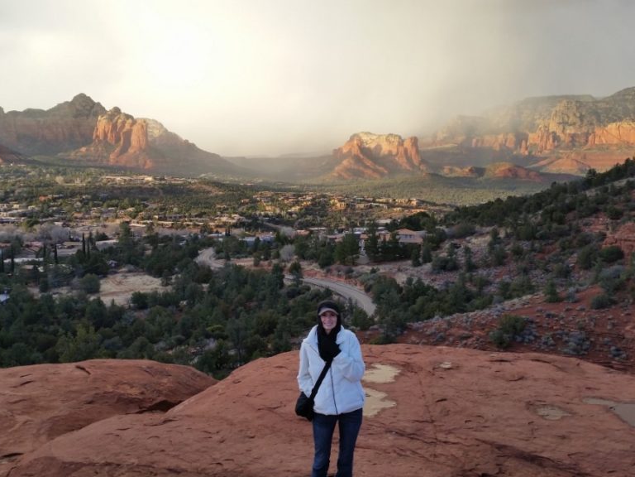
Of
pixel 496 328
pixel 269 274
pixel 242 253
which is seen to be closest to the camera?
pixel 496 328

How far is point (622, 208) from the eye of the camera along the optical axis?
113 ft

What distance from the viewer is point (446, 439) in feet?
22.2

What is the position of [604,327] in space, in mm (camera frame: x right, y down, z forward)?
(9130, 2845, 17055)

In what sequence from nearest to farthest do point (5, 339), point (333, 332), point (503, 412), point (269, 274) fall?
point (333, 332)
point (503, 412)
point (5, 339)
point (269, 274)

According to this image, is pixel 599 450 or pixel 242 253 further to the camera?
pixel 242 253

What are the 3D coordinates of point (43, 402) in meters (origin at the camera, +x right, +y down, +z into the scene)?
(-4.49, 2.69, 8.01)

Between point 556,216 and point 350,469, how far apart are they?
36674mm

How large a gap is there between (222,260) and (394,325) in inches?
1414

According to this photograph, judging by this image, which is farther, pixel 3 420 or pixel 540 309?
pixel 540 309

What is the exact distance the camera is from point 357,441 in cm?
670

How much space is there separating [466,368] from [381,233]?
190 feet

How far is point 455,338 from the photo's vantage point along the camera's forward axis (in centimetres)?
1865

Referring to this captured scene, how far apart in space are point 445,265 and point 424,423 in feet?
106

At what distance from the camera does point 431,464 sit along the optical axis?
616 cm

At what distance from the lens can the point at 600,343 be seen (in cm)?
1632

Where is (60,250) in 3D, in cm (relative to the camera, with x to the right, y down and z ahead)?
(-3199, 151, 6119)

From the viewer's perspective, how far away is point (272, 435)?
687 cm

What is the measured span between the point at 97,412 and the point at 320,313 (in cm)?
510

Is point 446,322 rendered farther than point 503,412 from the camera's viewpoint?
Yes

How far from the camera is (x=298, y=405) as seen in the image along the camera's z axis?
5355mm

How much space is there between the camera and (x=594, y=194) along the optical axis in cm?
3975

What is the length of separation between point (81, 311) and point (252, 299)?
456 inches
